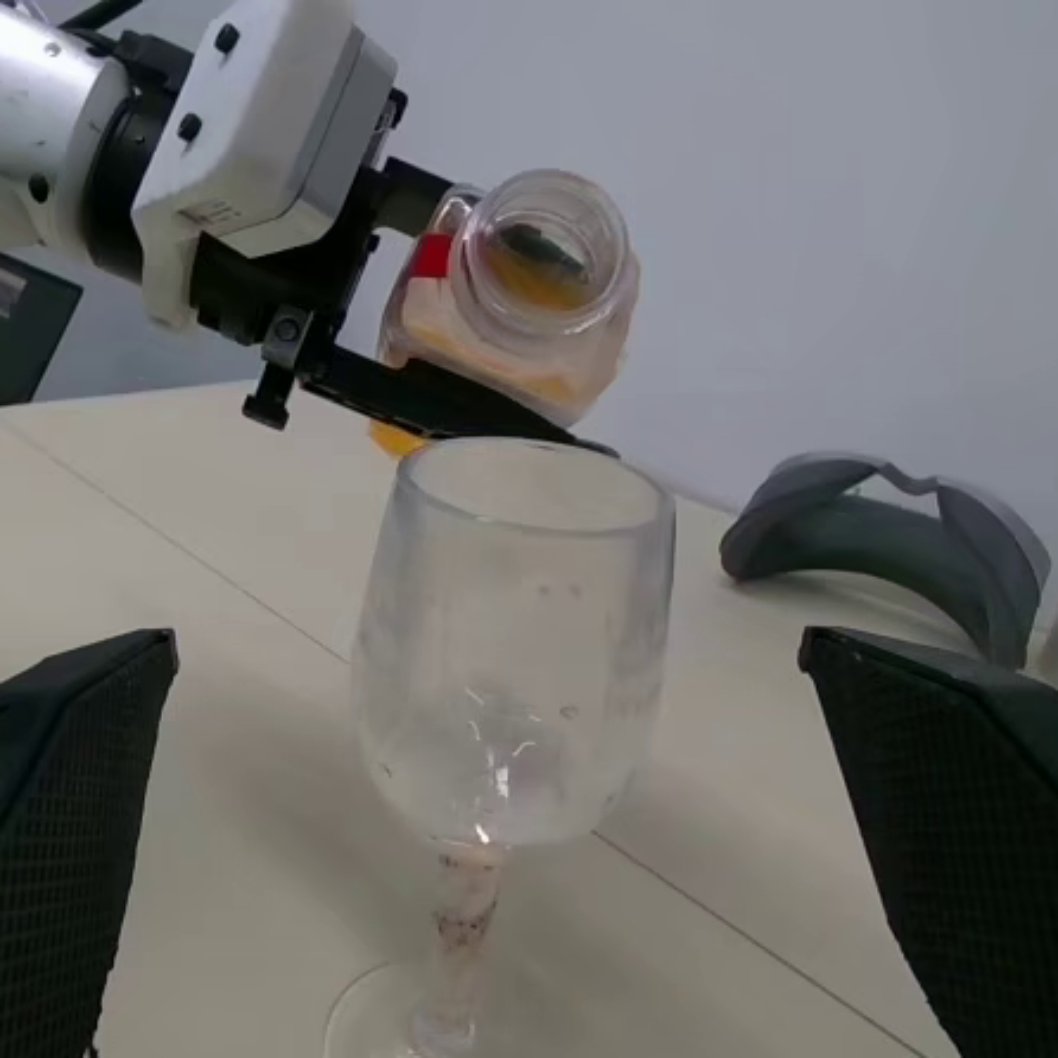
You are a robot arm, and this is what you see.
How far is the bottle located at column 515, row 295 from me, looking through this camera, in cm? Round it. Maybe 21 cm.
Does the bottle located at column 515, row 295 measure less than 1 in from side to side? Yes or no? no
